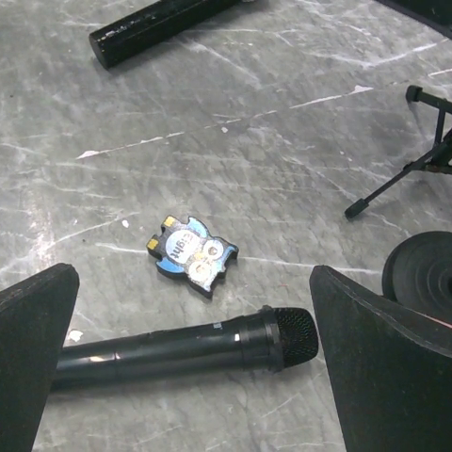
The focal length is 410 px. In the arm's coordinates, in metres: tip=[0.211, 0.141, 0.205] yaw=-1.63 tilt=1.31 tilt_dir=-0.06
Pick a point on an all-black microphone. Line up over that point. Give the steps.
All-black microphone: at (266, 339)
Spot straight below the gripper: (195, 346)
Offset right in the picture ≈ 0.052 m
Offset up in the picture ≈ 0.004 m
Picture right, in the arm's axes = (cos(yaw), sin(yaw)) = (cos(-1.63), sin(-1.63)) = (-0.059, -0.998)
Picture up, in the arm's axes = (-sin(yaw), cos(yaw)) = (0.998, -0.059)
Move = offset right * picture right + offset up * picture up = 0.052 * (-0.059, -0.998) + 0.004 * (0.998, -0.059) = (0.001, -0.052) m
New position = tip + move = (0.211, 0.141) + (0.001, -0.052) = (0.212, 0.089) m
Length of the move = sqrt(0.001^2 + (-0.052)^2) = 0.052 m
Lined up already (within 0.02 m)? 0.052 >= 0.02, so no
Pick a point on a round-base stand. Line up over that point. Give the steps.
Round-base stand: at (432, 254)
Spot straight below the gripper: (195, 346)
Offset right in the picture ≈ 0.205 m
Offset up in the picture ≈ 0.081 m
Picture right, in the arm's axes = (cos(yaw), sin(yaw)) = (cos(-1.63), sin(-1.63)) = (-0.059, -0.998)
Picture up, in the arm's axes = (-sin(yaw), cos(yaw)) = (0.998, -0.059)
Move = offset right * picture right + offset up * picture up = 0.205 * (-0.059, -0.998) + 0.081 * (0.998, -0.059) = (0.069, -0.209) m
New position = tip + move = (0.211, 0.141) + (0.069, -0.209) = (0.280, -0.068) m
Length of the move = sqrt(0.069^2 + (-0.209)^2) = 0.220 m
Lined up already (within 0.02 m)? 0.220 >= 0.02, so no
